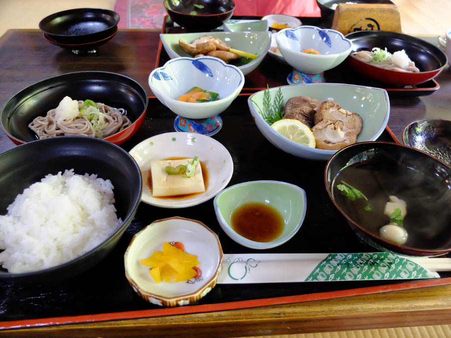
[INFO] true width of the small white dish with tofu @ (x=178, y=159): 9.4 centimeters.
[INFO] physical length of the black bowl of soba noodles @ (x=394, y=57): 14.1 centimeters.
[INFO] the chopstick wrapper @ (x=318, y=267) real-world length: 18.3 centimeters.
[INFO] width of the blue and white flower-shaped bowl @ (x=199, y=77) in scene: 11.4 centimeters.
[INFO] 3D dist the chopstick wrapper @ (x=318, y=267) to the black bowl of soba noodles @ (x=394, y=57): 36.5 centimeters.
